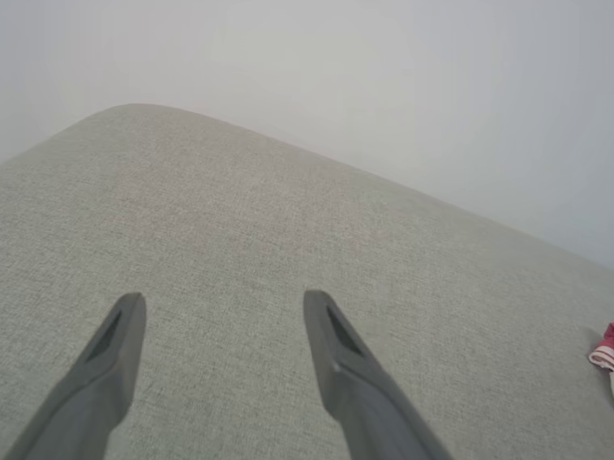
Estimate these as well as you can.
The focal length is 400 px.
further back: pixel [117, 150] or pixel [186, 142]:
pixel [186, 142]
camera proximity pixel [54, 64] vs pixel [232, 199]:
pixel [232, 199]
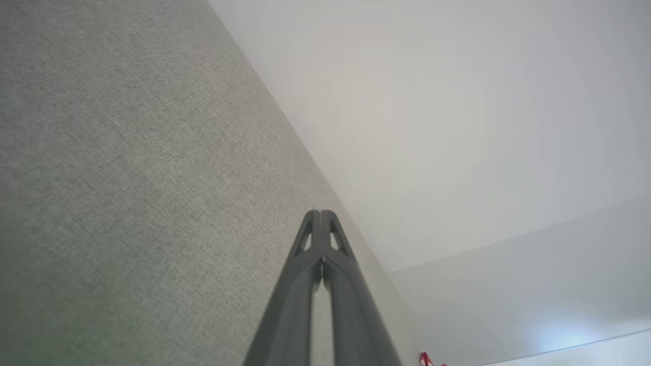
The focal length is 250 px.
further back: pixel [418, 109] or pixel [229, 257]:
pixel [418, 109]
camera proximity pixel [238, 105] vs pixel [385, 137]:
pixel [238, 105]
